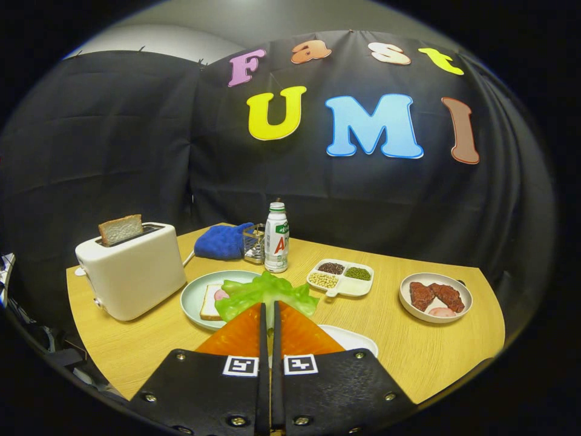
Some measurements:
### Would you say the white bottle at pixel column 277, row 237 sits under 1000 millimetres away from the camera?
1) Yes 2) No
1

### Can you tell if the white toaster at pixel column 133, row 274 is more than 600 millimetres away from the camera?
1) Yes 2) No
2

### Let me know the depth of the divided white dish at pixel column 341, row 278.
1) 455 millimetres 2) 945 millimetres
1

### Next: the pale green plate at pixel column 194, row 293 or the white tray at pixel column 353, row 340, which is closer to the camera?
1) the pale green plate 2) the white tray
2

### Which sits further from the lens, the blue cloth at pixel column 223, row 240 or the spot at pixel column 347, row 283?
1) the spot at pixel column 347, row 283 2) the blue cloth at pixel column 223, row 240
2

